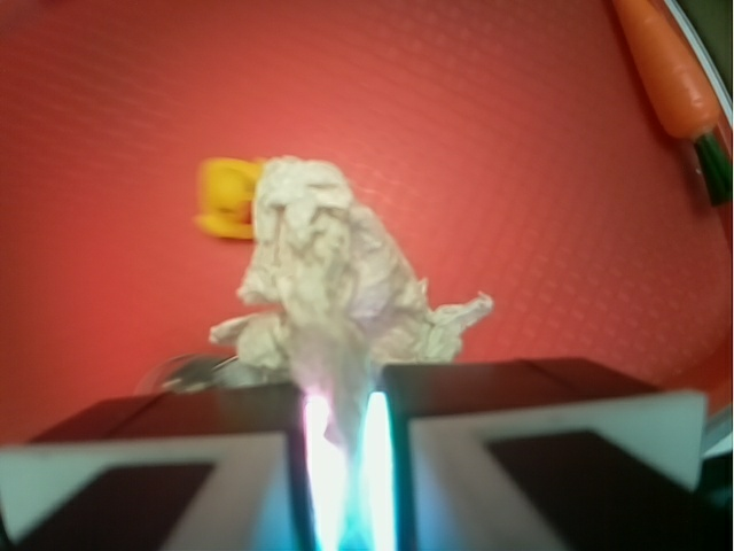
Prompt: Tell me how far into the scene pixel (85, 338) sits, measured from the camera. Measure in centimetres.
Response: 15.5 centimetres

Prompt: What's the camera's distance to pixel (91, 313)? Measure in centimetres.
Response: 15.6 centimetres

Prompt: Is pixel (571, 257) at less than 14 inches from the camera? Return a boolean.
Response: true

